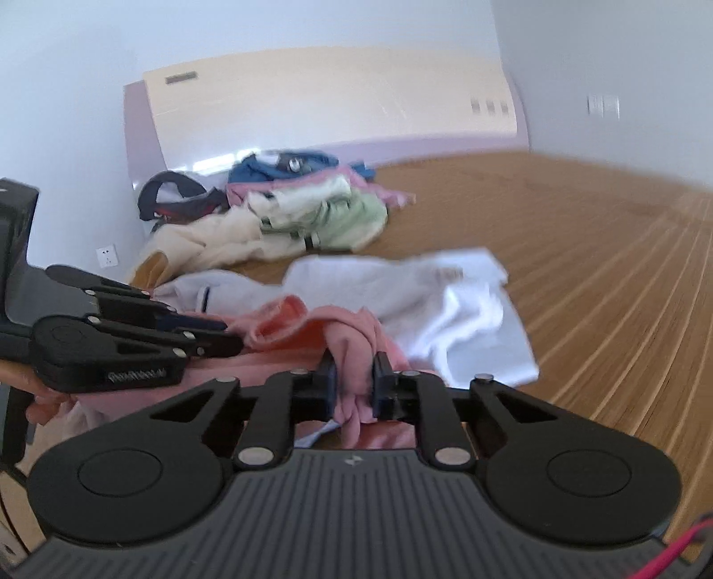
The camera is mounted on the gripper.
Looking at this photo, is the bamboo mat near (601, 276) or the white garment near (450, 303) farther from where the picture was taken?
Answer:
the bamboo mat
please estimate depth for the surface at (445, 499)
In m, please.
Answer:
approximately 0.04 metres
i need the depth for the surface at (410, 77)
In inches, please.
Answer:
approximately 47 inches
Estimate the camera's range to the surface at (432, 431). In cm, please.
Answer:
approximately 7 centimetres
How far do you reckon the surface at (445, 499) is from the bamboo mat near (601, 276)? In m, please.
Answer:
approximately 0.33 metres
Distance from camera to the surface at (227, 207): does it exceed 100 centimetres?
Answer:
no
